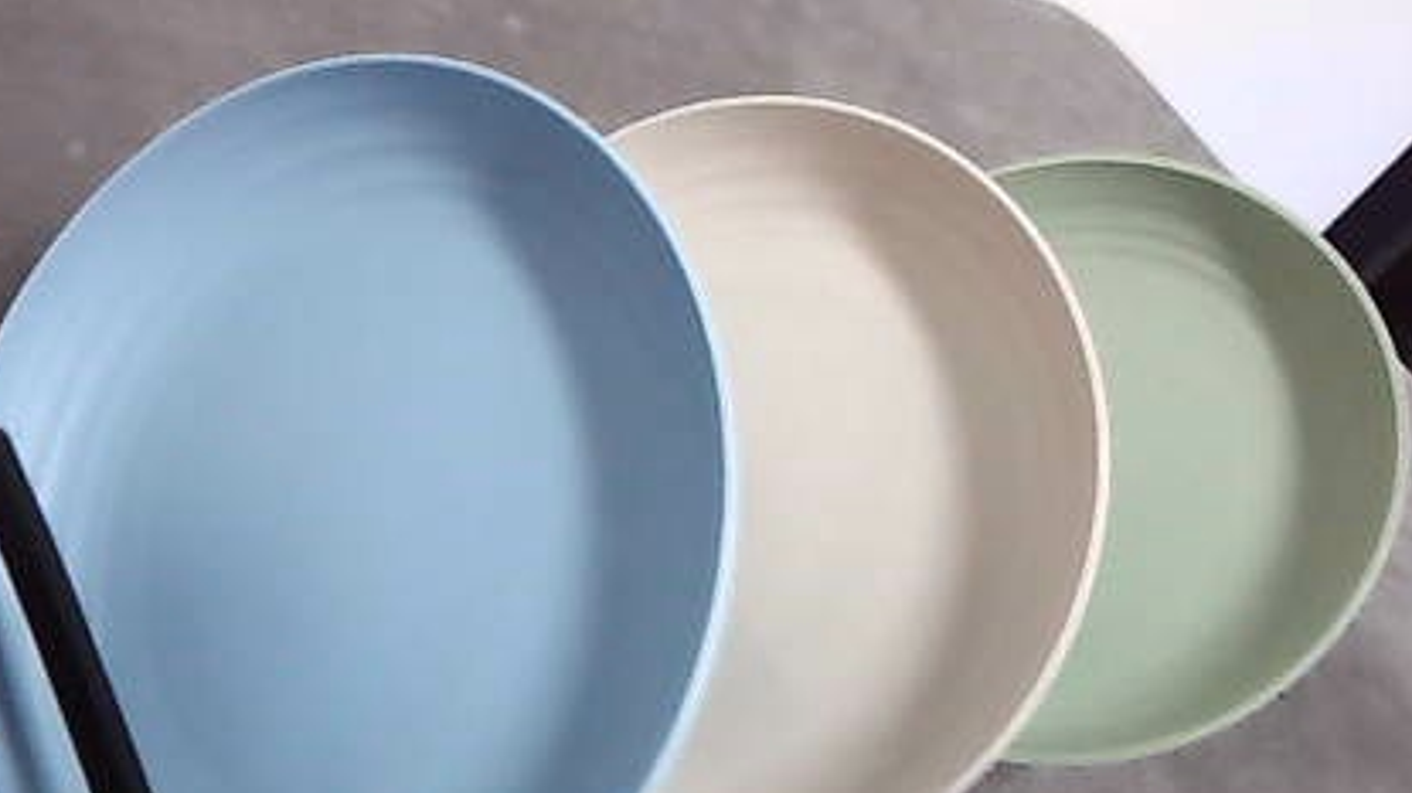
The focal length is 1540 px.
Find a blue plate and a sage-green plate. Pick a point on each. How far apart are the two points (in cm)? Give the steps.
Blue plate: at (355, 389), depth ≈ 34.4 cm
Sage-green plate: at (1240, 338), depth ≈ 49.6 cm
Offset across the image ≈ 26.4 cm
Depth offset = 49.6 − 34.4 = 15.2 cm
Distance = √(offset across the image² + depth offset²) = √(26.4² + 15.2²) = 30.5 cm
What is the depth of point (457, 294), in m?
0.334
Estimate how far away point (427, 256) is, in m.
0.337
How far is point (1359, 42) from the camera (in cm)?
125.2
